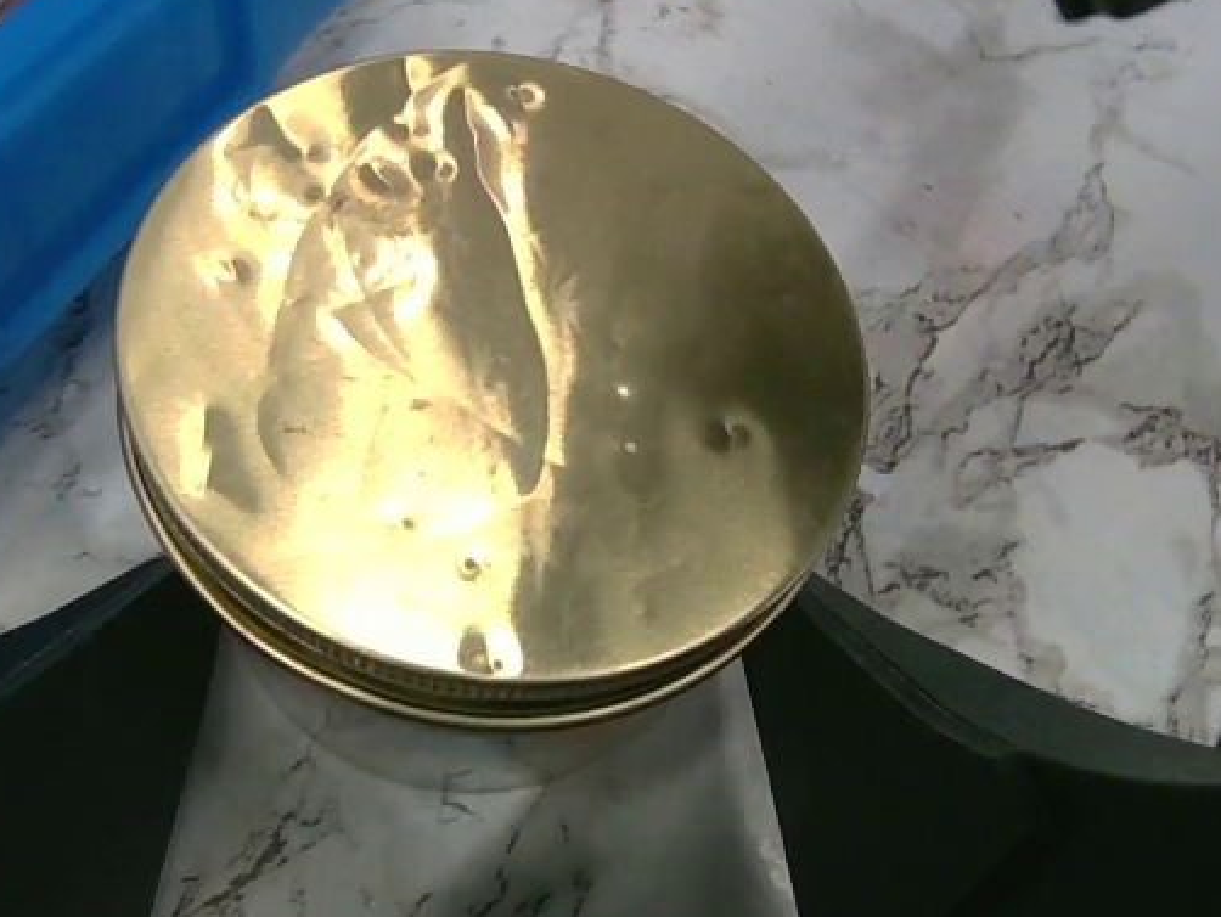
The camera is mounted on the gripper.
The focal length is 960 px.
In camera coordinates, the gold tin at (492,373) has a depth of 3.8in.
Side to side, the width of the gold tin at (492,373) is about 3.0in.
